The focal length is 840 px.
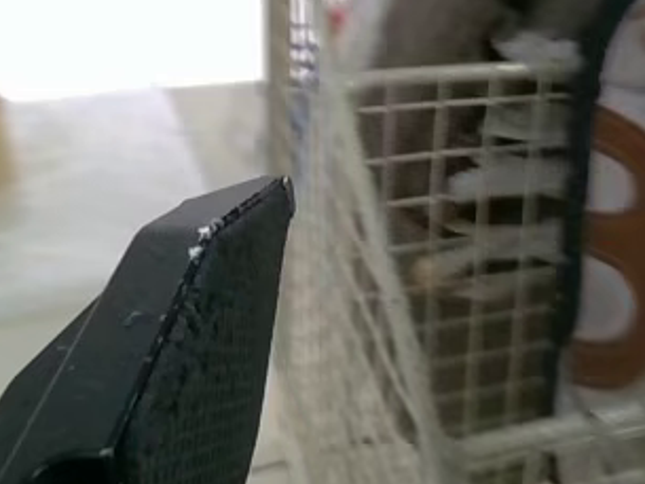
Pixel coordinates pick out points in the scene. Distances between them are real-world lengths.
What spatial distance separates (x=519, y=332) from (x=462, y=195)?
0.051 meters

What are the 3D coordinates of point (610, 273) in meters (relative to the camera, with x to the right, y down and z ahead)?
(0.063, 0.007, 0.177)

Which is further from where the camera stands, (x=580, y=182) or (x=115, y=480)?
(x=580, y=182)

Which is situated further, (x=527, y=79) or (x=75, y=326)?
(x=527, y=79)

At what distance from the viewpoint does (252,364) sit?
0.299ft

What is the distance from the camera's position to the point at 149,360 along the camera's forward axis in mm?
67

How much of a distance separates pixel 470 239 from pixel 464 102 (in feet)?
0.148

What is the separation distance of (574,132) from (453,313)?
8.1 cm

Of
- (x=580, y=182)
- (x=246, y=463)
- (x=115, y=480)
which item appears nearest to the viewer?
(x=115, y=480)

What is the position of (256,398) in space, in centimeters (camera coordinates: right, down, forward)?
(-0.7, 1.6, 9.4)

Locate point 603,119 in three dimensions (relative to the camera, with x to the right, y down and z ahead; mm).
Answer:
(61, -26, 173)

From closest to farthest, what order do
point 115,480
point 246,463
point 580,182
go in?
1. point 115,480
2. point 246,463
3. point 580,182

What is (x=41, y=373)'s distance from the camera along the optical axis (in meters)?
0.070

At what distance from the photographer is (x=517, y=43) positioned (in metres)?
0.199

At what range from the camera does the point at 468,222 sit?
9.04 inches

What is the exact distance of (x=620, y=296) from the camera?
0.175 meters

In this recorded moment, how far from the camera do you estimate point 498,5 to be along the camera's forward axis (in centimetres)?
18.9

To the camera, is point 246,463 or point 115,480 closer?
point 115,480

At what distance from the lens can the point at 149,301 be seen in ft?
0.237

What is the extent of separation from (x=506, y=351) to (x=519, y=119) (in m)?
0.077

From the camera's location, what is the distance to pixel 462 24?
0.635 feet

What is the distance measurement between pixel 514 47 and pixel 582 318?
0.223 feet

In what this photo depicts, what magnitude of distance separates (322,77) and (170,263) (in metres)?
0.127
